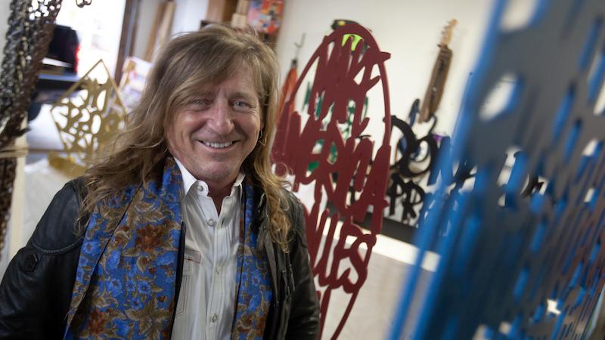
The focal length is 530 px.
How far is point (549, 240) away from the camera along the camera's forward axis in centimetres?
35

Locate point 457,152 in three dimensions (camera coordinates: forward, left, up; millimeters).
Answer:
(230, -67, 8)

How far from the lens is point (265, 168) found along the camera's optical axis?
1.43 meters

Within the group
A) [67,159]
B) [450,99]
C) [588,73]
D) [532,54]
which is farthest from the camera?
[450,99]

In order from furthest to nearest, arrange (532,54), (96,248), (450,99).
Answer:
(450,99), (96,248), (532,54)

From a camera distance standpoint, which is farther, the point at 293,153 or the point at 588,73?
the point at 293,153

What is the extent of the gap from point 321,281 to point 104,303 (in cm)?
144

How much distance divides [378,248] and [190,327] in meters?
2.28

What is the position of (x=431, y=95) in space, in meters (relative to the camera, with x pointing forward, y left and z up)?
(5.36, -1.29, 0.75)

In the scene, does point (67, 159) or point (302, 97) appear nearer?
point (67, 159)

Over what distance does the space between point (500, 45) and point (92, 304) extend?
1063 millimetres

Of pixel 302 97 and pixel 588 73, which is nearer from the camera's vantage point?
pixel 588 73

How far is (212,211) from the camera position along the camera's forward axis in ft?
4.12

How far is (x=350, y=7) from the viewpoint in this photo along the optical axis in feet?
19.5

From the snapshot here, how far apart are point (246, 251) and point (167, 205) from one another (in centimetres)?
22

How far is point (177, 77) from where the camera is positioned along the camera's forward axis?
121 cm

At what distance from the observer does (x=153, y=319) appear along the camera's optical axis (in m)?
1.13

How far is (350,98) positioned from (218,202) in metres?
1.07

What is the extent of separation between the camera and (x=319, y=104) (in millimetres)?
2338

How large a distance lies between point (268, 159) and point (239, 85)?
297 millimetres

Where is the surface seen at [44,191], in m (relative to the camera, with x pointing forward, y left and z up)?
(3.58, 1.72, -0.14)

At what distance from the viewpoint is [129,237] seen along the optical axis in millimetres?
1134

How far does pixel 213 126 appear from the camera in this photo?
1189 mm
